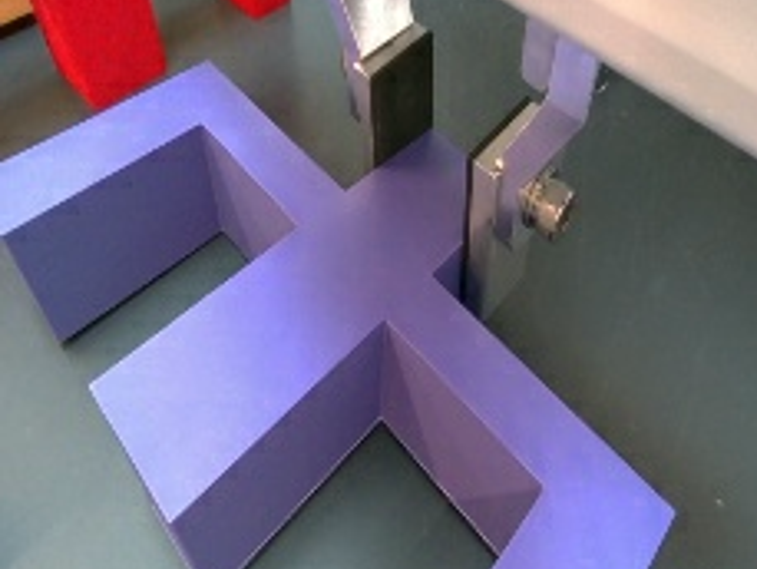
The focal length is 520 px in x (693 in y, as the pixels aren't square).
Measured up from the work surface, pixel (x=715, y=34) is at 9 centimetres.
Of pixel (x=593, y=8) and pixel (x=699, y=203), pixel (x=699, y=203) is lower.
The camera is 12 centimetres above the work surface.
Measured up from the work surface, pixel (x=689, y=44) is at 9 centimetres.
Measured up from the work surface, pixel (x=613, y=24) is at 9 centimetres.
